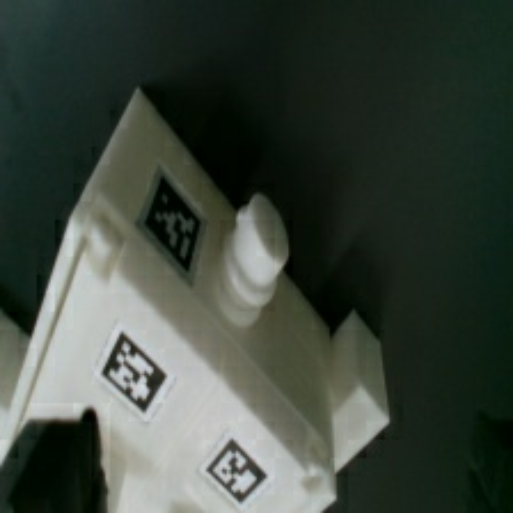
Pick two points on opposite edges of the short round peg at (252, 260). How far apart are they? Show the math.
Actual span ≈ 2.4 cm
Edges: (223, 249), (281, 272)
Span in the image = √((281 − 223)² + (272 − 249)²) = 62 px
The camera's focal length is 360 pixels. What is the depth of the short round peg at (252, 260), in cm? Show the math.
Distance from the camera = focal length × actual span ÷ span in the image = 360 × 2.4 ÷ 62 = 13.9 cm
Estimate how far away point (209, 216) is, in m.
0.165
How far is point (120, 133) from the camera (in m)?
0.147
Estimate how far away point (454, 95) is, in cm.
14.9
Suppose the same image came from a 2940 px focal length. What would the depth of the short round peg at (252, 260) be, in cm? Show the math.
Distance from the camera = focal length × actual span ÷ span in the image = 2940 × 2.4 ÷ 62 = 113.8 cm
